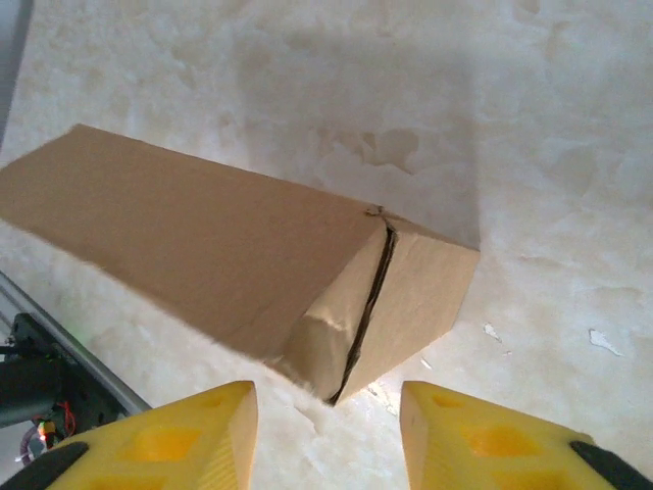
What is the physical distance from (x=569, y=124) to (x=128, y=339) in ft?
1.284

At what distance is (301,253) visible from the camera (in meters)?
0.101

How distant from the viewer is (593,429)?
202 millimetres

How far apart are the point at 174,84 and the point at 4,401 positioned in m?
0.329

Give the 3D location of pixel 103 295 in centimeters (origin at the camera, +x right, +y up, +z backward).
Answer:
(-22.4, -4.6, -40.0)

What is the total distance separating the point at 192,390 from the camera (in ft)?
1.108

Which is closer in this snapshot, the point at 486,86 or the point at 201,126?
the point at 486,86

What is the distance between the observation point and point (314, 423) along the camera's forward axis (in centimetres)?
28.1

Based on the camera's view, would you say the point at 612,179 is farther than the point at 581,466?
Yes

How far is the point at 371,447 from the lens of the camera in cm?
26.0

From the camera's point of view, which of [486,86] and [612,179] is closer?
[612,179]

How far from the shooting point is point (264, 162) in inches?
12.19

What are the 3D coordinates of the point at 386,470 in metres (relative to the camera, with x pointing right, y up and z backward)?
(0.038, -0.141, -0.255)

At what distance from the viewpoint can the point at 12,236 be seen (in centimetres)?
49.1

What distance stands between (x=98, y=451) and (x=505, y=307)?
0.213 meters

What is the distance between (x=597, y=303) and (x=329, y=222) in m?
0.173

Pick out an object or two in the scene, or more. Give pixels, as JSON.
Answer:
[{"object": "box", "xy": [235, 265]}]

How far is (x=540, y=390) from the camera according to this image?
0.707 feet
